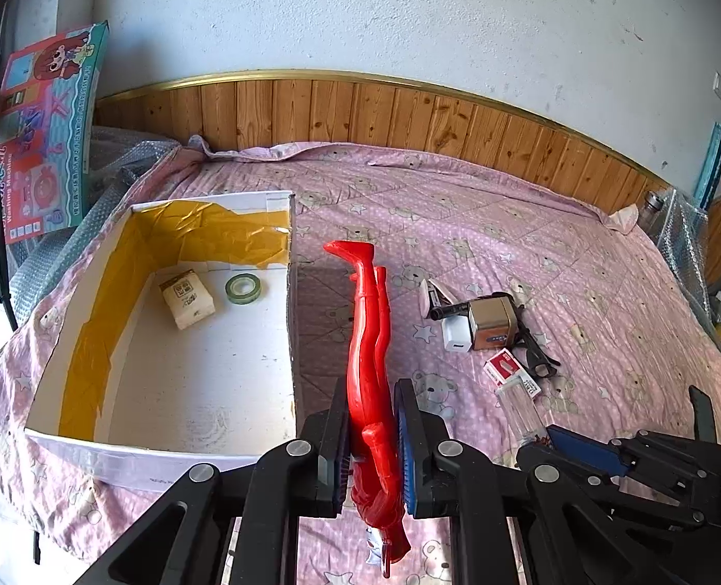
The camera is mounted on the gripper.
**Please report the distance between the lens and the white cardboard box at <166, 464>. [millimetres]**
The white cardboard box at <166, 464> sits about 148mm away.

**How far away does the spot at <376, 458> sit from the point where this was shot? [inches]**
It's 3.6in away.

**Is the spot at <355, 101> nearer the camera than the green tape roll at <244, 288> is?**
nope

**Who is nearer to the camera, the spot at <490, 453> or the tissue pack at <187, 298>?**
the spot at <490, 453>

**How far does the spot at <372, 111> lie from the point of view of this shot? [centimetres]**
64.5cm from the camera.

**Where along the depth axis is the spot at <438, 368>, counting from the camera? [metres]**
Its depth is about 0.351m.

